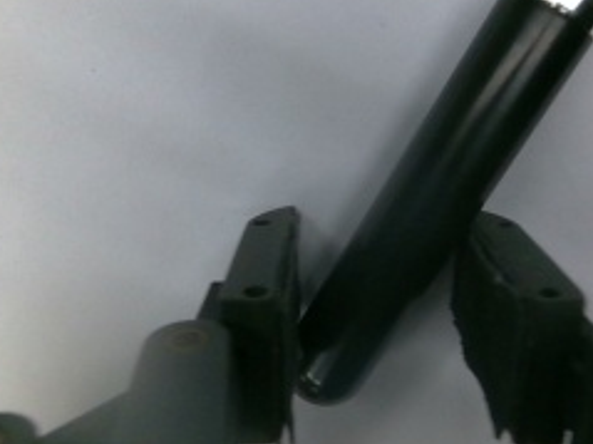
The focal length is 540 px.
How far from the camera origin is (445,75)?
9.8 centimetres

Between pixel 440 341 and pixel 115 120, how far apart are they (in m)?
0.08

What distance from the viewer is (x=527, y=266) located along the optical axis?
7.1cm

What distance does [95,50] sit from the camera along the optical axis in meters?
0.10

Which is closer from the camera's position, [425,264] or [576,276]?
[425,264]

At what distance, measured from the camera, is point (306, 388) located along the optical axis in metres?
0.09

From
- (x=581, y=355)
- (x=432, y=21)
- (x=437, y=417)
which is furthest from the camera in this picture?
(x=437, y=417)

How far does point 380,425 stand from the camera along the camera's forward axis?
117mm

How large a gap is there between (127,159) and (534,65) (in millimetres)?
75

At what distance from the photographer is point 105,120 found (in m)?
0.10

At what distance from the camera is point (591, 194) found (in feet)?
0.33

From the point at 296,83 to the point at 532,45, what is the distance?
0.04 meters

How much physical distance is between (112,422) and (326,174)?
58mm

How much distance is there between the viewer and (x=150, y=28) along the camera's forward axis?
0.327 feet

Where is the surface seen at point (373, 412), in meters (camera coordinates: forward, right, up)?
(0.117, 0.017, -0.042)

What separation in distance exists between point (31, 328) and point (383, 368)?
0.247 feet

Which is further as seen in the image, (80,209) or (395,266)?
(80,209)

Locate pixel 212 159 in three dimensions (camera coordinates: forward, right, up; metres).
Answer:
(0.105, -0.016, 0.012)

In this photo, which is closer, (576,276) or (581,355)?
(581,355)

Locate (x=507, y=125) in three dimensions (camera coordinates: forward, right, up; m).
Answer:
(0.084, 0.034, 0.015)

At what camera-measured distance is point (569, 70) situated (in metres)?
0.08

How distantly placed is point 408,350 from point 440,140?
52 millimetres

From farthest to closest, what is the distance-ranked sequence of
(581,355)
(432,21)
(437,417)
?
(437,417), (432,21), (581,355)
